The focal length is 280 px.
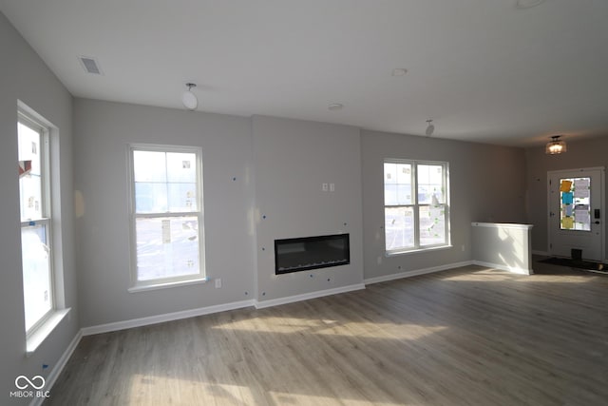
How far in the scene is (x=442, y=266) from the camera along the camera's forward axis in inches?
225

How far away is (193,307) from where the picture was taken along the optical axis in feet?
12.1

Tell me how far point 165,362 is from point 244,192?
85.4 inches

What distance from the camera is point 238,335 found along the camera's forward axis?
314 cm

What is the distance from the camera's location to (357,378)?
2342 mm

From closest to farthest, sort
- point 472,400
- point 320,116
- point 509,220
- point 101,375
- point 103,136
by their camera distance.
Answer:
point 472,400 → point 101,375 → point 103,136 → point 320,116 → point 509,220

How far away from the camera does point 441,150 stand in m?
5.76

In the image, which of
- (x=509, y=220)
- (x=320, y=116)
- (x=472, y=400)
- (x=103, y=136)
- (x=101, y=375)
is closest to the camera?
(x=472, y=400)

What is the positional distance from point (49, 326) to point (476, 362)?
3678 mm

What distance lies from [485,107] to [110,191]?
15.8 ft

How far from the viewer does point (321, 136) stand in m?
4.38

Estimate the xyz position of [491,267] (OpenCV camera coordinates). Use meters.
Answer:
(3.83, 1.32, 5.79)

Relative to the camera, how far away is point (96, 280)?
10.5 ft

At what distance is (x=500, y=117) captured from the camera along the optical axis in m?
4.22

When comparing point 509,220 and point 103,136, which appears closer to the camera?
point 103,136

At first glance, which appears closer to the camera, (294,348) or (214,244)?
(294,348)

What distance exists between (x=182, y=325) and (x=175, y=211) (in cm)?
141

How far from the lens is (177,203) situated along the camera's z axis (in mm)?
3689

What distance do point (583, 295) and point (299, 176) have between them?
449 cm

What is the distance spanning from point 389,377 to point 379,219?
3040 mm

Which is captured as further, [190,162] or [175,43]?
[190,162]

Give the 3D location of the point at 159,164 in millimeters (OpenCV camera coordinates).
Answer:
(-1845, -496, 3605)

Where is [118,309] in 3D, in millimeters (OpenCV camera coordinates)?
(-2168, 1242, 3305)
